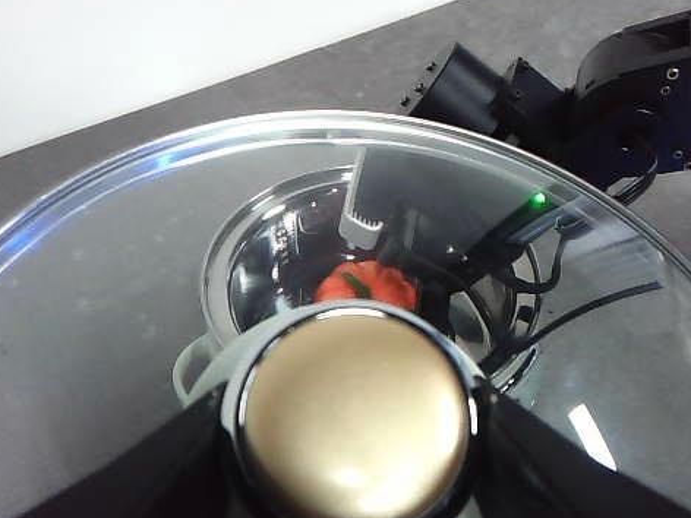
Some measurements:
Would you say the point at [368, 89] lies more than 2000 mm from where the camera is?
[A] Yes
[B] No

B

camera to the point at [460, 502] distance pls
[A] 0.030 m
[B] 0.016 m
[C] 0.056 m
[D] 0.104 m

D

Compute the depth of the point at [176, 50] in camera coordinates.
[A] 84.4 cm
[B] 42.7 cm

A

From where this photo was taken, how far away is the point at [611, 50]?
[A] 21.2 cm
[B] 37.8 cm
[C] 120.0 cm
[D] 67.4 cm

B

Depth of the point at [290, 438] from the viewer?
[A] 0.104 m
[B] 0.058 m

A

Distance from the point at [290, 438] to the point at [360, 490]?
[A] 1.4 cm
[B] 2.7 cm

A

